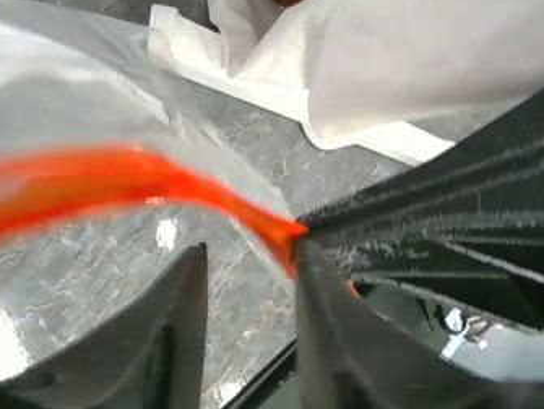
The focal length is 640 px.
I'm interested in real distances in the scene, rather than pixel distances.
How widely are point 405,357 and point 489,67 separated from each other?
0.145 meters

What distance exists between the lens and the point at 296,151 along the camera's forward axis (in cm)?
48.5

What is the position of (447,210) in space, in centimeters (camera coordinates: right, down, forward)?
(4.1, 0.1, 15.0)

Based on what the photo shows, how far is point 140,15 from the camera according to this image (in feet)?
1.253

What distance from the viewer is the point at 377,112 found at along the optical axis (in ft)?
0.741

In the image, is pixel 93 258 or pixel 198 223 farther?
pixel 198 223

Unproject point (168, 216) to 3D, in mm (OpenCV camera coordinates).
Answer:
(-65, 7, 395)

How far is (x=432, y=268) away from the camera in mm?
175

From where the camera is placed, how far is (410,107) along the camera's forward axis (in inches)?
8.60

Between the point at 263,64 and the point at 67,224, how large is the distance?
0.487 ft

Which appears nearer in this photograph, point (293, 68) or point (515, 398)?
point (515, 398)

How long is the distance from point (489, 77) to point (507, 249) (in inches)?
2.54

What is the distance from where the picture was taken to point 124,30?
0.370 m

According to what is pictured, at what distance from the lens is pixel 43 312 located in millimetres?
334

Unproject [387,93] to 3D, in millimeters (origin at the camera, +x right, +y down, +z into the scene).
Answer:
(40, -39, 222)

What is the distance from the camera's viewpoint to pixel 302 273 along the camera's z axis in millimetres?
123

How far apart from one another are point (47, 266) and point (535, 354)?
2.227ft

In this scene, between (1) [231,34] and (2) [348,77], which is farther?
(1) [231,34]

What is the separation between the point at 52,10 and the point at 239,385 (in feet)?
0.884

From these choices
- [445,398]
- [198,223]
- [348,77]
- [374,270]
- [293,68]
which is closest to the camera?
[445,398]

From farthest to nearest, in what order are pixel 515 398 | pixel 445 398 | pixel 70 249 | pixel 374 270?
pixel 70 249 → pixel 374 270 → pixel 445 398 → pixel 515 398

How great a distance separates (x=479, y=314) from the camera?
0.597ft

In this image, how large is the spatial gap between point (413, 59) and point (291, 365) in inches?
12.42
